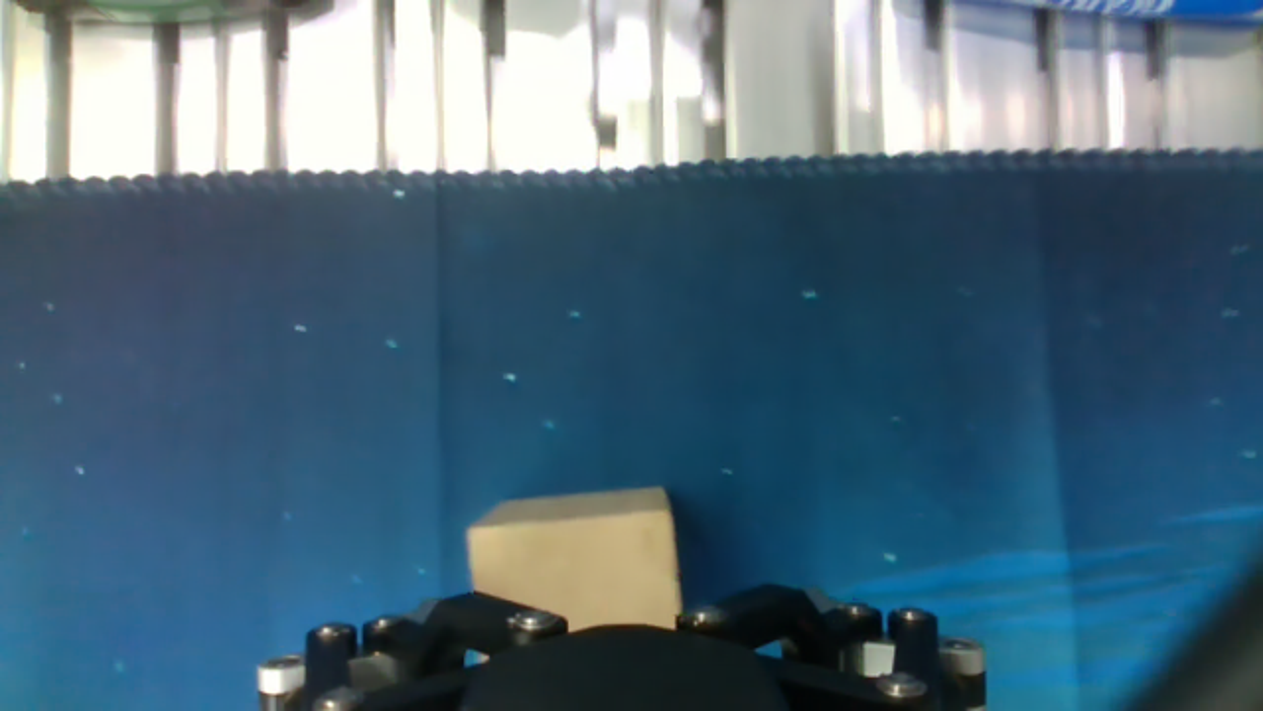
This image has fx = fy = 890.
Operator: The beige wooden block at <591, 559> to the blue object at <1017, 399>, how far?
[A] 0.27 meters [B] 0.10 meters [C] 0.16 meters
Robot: C
